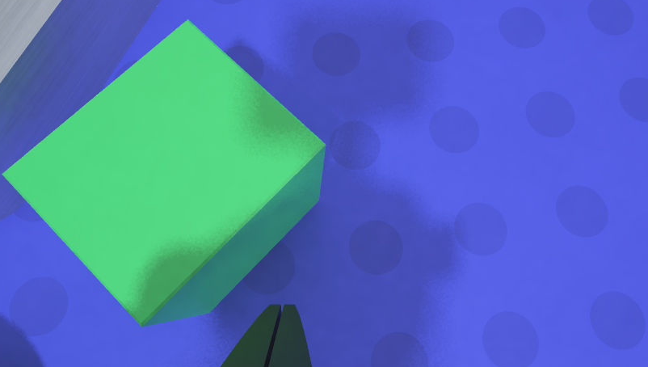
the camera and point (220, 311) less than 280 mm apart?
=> yes
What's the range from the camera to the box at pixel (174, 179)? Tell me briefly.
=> That's 127 mm.
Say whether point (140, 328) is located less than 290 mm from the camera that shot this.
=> yes
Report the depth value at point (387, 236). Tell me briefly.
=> Estimated at 211 mm.
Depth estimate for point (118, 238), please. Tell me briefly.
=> Depth: 122 mm.
